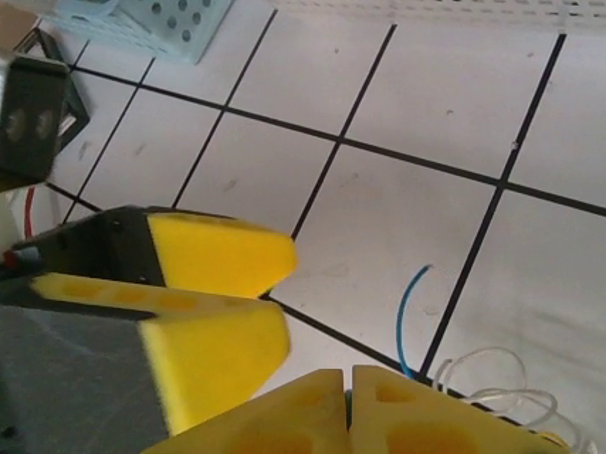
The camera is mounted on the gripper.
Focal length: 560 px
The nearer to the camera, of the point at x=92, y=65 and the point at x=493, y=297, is the point at x=493, y=297.
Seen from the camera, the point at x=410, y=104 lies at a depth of 12.1 inches.
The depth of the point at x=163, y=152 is 15.7 inches.
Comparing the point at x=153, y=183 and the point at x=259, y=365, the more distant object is the point at x=153, y=183.
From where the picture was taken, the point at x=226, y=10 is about 16.2 inches away.
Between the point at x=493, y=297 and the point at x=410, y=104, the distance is 4.6 inches.
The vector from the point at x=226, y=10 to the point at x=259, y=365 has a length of 13.2 inches.
